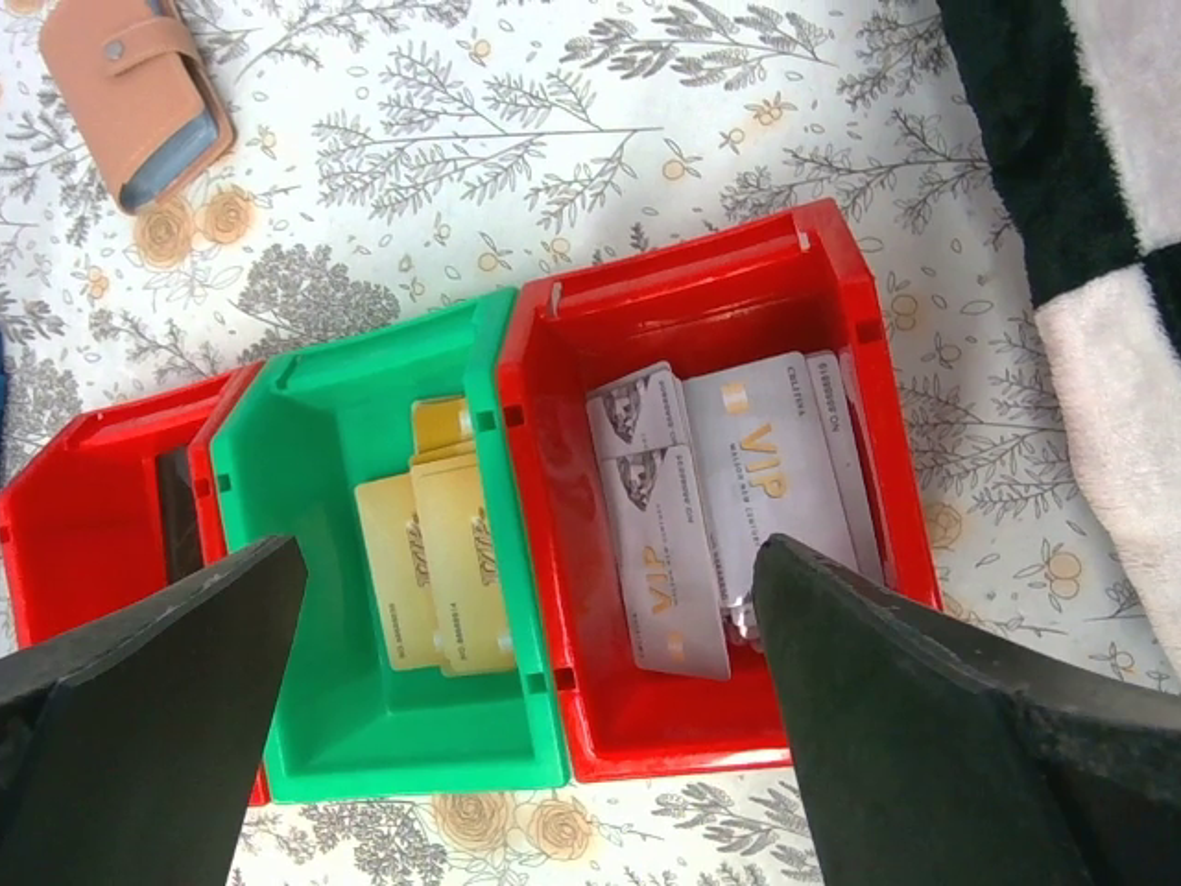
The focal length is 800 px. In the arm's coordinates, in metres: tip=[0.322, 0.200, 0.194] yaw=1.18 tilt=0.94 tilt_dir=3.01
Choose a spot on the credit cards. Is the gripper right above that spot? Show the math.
Credit cards: pixel (451, 563)
Where the gripper would land: (673, 510)
Gap right in the image ≈ -0.098 m
Gap up in the image ≈ -0.025 m
Image right, in the arm's axes = (cos(yaw), sin(yaw)) = (cos(1.18), sin(1.18)) = (0.381, 0.925)
Image up, in the arm's axes = (-sin(yaw), cos(yaw)) = (-0.925, 0.381)
Move = gap right × image right + gap up × image up = -0.098 × (0.381, 0.925) + (-0.025) × (-0.925, 0.381) = (-0.014, -0.100) m
New position = tip + move = (0.322, 0.200) + (-0.014, -0.100) = (0.308, 0.100) m
Distance to move = √((-0.014)² + (-0.100)²) = 0.101 m
Lined up (within 0.02 m)? 0.101 ≥ 0.02, so no
